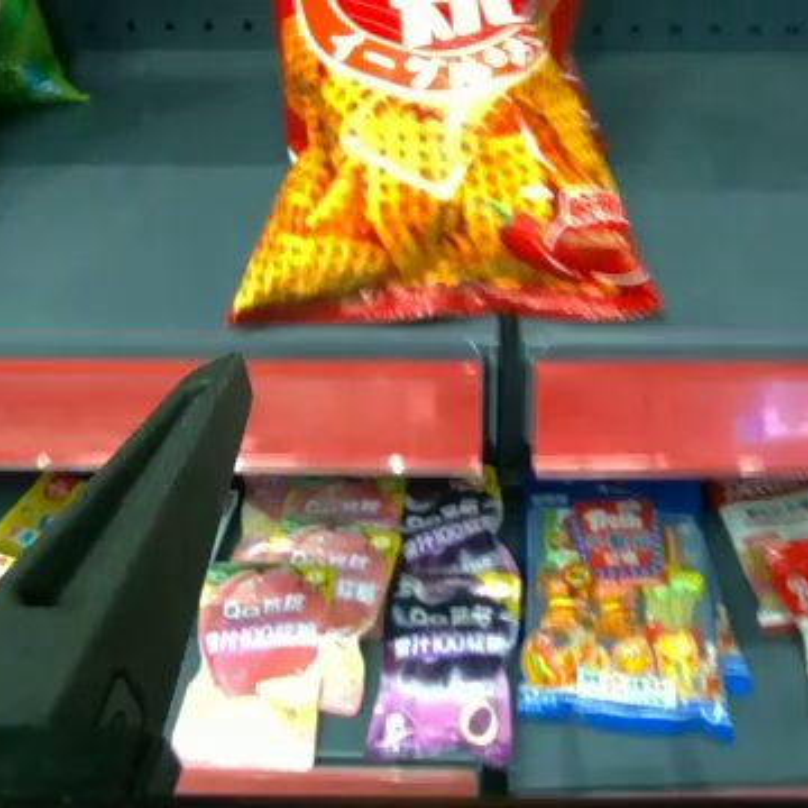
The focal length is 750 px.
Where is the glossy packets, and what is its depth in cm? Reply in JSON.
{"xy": [598, 629], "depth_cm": 50.9}
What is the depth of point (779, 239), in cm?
27.4
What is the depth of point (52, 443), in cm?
23.9
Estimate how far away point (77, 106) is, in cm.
35.3
